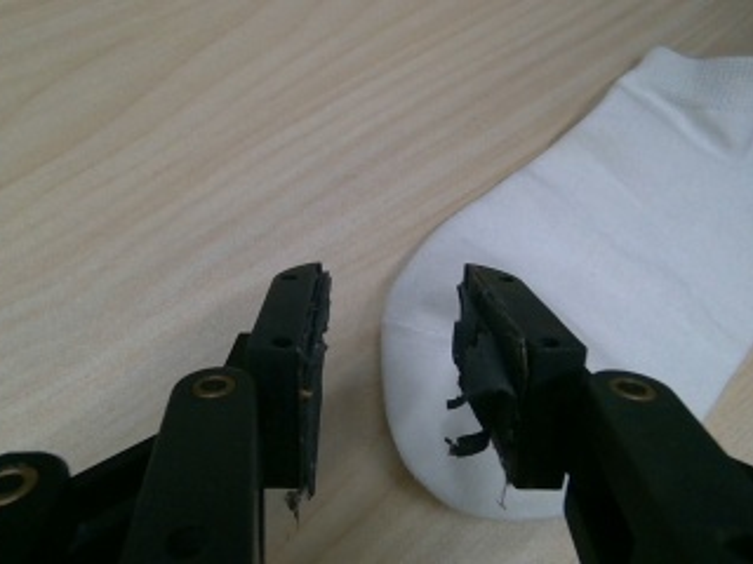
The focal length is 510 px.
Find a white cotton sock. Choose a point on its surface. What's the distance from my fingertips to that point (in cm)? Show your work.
Where the fingertips would meet: pixel (394, 316), depth ≈ 11.4 cm
White cotton sock: pixel (667, 226), depth ≈ 15.6 cm
Forward = object depth - fingertip depth = 15.6 - 11.4 = 4.2 cm
Right of the fingertips ≈ 8.8 cm
Down from the fingertips ≈ -2.5 cm
Distance = √(forward² + right² + down²) = √(4.2² + 8.8² + (-2.5)²) = 10.1 cm
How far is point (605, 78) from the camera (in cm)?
17.8
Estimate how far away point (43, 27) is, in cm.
15.8
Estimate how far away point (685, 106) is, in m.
0.177
